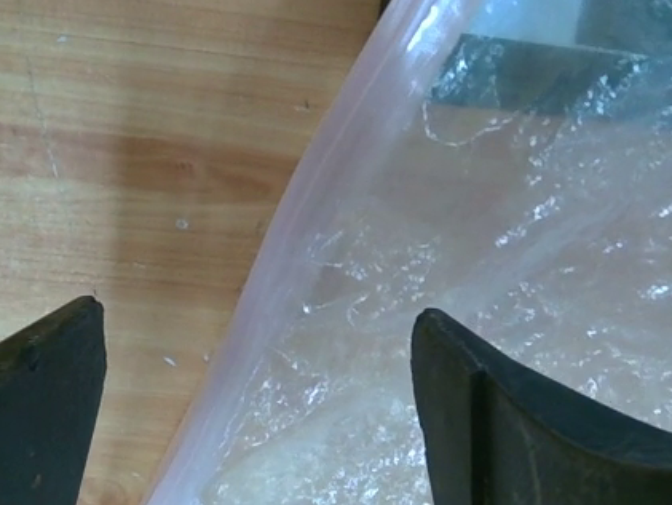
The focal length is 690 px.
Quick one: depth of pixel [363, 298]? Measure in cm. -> 19.6 cm
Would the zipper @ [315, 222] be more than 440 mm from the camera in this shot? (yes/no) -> no
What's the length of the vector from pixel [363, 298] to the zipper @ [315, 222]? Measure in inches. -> 1.0 in
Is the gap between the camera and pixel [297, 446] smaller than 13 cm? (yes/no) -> no
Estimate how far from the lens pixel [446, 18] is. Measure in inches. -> 5.7 in
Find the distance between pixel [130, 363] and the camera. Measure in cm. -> 19.2 cm
